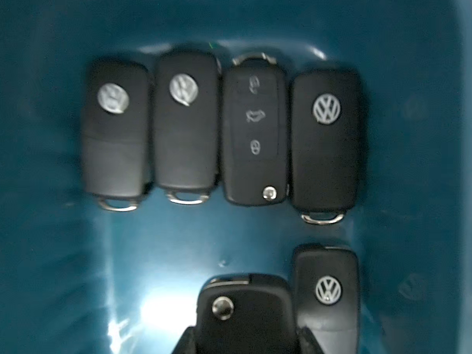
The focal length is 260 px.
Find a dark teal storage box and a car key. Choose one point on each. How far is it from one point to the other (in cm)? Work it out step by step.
Dark teal storage box: pixel (62, 277), depth ~ 12.2 cm
Car key: pixel (115, 124), depth ~ 11.5 cm
Offset in the image plane ~ 7.0 cm
Depth offset = 12.2 - 11.5 = 0.7 cm
Straight-line distance = sqrt(offset in the image plane**2 + depth offset**2) = sqrt(7.0**2 + 0.7**2) = 7.0 cm
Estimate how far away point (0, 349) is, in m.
0.10
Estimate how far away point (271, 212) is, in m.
0.14
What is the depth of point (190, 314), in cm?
14.2
